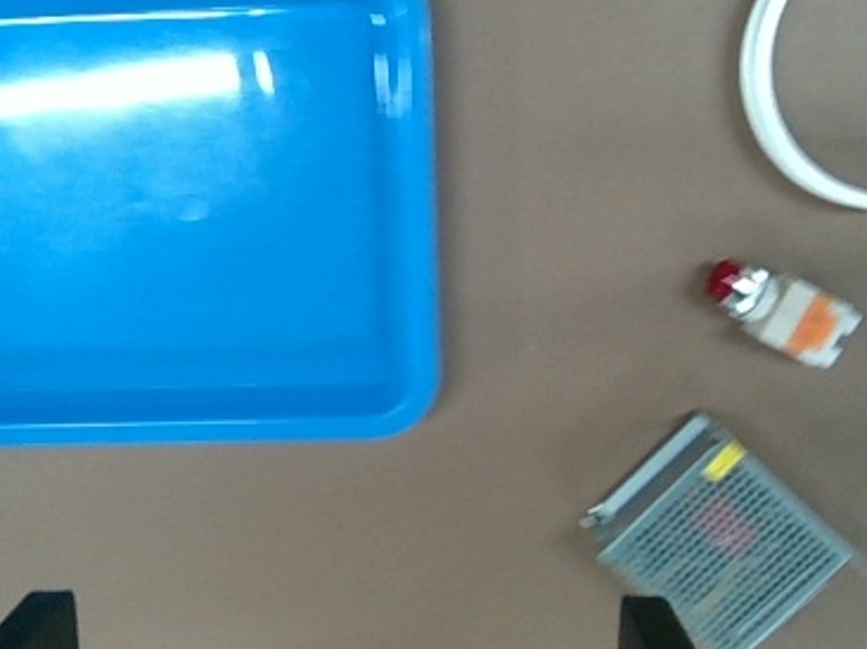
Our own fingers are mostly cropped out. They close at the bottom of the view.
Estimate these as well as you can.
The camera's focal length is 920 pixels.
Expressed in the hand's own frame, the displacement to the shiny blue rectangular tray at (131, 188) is 0.146 metres to the left, 0.094 metres up and 0.366 metres forward.
